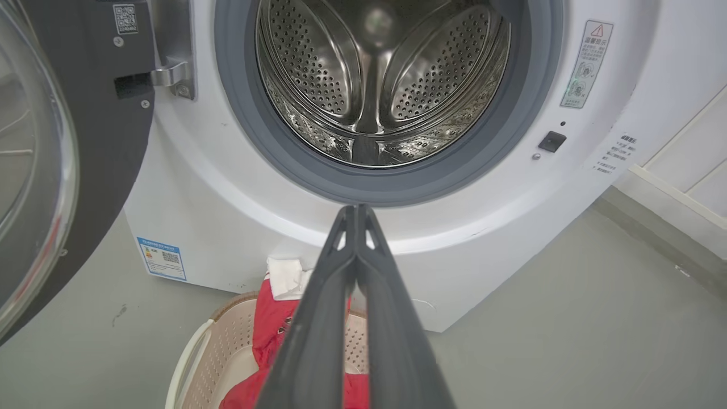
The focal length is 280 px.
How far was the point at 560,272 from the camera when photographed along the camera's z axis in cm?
91.2

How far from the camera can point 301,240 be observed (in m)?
0.427

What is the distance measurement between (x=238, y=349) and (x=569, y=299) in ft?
3.034

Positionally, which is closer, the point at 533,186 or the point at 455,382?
the point at 533,186

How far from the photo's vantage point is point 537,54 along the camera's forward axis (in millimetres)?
260

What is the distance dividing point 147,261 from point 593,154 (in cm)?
70.0

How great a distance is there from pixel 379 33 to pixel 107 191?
57.1 cm

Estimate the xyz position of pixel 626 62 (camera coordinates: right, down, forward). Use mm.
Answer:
(255, -131, 253)

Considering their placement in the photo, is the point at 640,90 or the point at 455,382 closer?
the point at 640,90

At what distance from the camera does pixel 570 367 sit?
0.657 meters

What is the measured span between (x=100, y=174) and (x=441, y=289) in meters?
0.489

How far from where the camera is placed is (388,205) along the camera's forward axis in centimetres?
39.8

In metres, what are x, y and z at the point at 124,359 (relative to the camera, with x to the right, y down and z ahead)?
(-0.396, 0.271, 0.444)

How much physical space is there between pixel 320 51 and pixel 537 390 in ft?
2.975

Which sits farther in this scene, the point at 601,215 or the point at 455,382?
the point at 601,215

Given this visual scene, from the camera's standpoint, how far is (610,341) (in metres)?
0.751

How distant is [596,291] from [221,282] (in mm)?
1117

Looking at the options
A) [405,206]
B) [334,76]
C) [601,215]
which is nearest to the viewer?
[405,206]

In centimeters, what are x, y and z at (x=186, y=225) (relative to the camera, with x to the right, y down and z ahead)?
(-26.9, 4.3, 42.3)

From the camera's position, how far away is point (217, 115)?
1.069 ft

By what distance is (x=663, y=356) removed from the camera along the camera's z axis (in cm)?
75.5

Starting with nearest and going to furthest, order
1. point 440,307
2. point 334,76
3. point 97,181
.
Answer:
point 97,181 → point 440,307 → point 334,76

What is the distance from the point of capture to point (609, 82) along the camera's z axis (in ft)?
0.884
